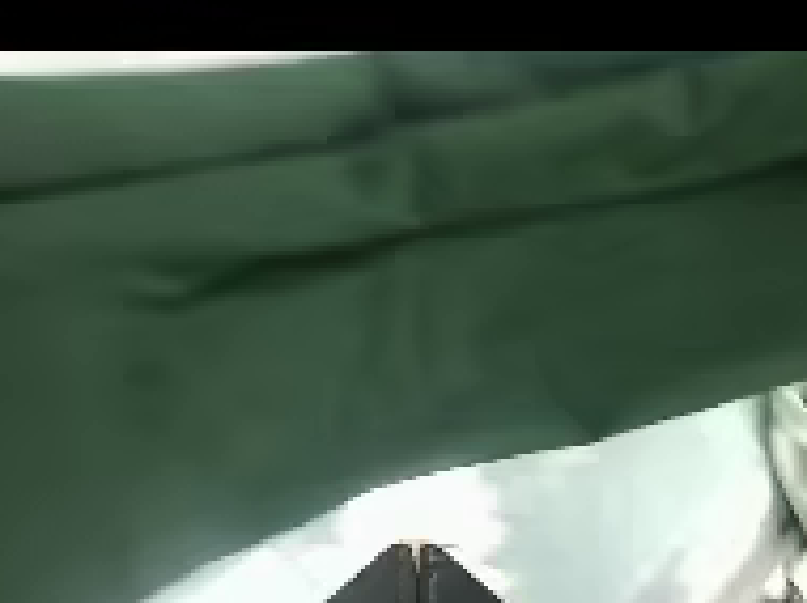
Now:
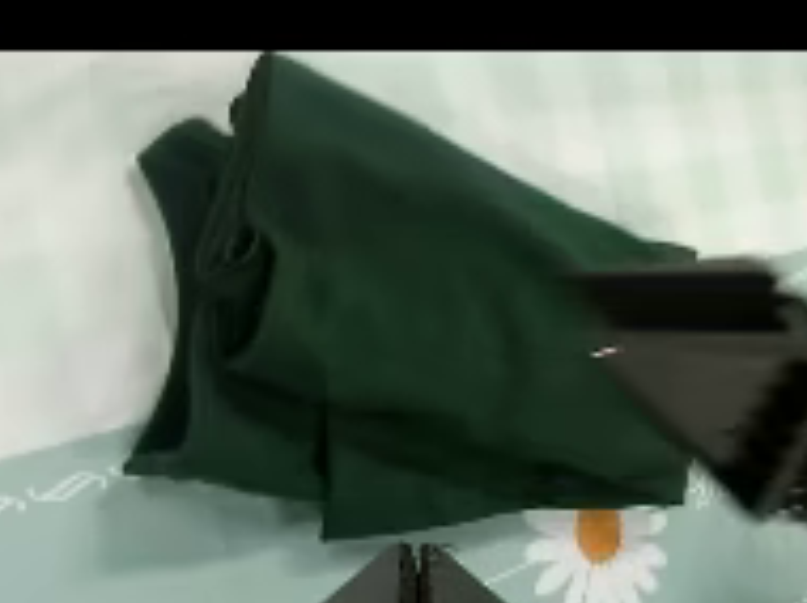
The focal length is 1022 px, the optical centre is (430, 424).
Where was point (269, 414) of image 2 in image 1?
out of view
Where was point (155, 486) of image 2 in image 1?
out of view
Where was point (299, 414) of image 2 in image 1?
out of view
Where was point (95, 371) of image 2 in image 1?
out of view
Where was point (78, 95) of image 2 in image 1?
out of view
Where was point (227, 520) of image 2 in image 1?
out of view
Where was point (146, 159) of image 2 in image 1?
out of view
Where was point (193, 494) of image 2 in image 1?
out of view
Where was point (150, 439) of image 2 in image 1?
out of view
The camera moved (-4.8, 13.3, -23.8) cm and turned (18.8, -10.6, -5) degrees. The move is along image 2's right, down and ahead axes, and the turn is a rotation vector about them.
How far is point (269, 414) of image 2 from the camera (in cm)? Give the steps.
Match in image 1: out of view, so can't triangulate
Depth by eye: about 47.6 cm
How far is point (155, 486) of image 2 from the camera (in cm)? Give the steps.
Match in image 1: out of view, so can't triangulate
Depth by eye: about 44.5 cm
